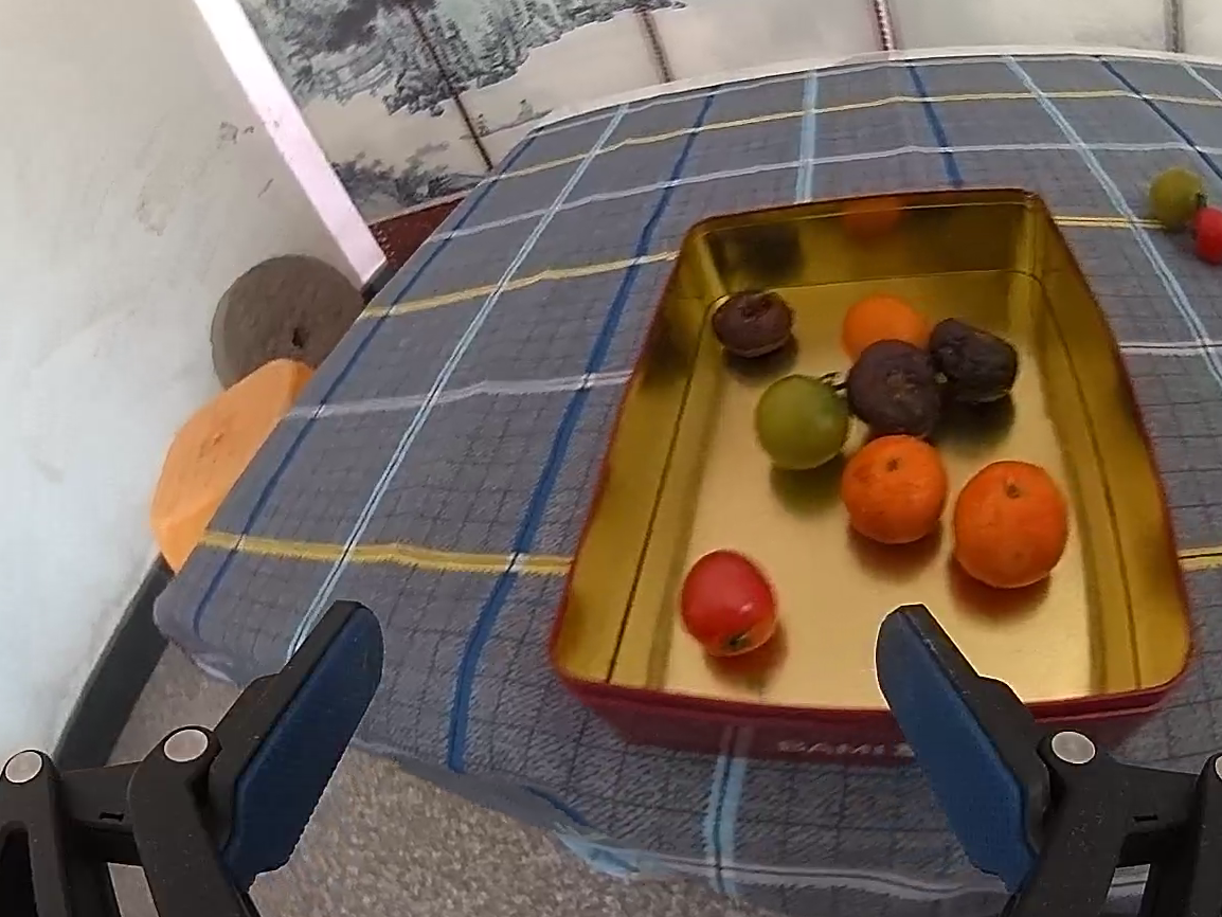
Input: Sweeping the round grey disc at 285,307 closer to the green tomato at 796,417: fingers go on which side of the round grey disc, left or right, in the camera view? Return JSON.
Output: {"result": "left"}
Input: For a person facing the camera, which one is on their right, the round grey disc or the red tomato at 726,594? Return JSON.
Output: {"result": "the round grey disc"}
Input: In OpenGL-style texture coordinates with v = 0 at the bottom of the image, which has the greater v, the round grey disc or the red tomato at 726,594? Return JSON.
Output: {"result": "the round grey disc"}
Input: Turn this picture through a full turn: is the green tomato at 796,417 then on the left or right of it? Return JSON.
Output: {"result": "right"}
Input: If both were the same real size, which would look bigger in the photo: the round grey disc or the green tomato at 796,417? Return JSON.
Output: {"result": "the green tomato"}
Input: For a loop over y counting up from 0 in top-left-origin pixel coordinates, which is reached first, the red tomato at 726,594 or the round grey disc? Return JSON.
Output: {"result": "the round grey disc"}
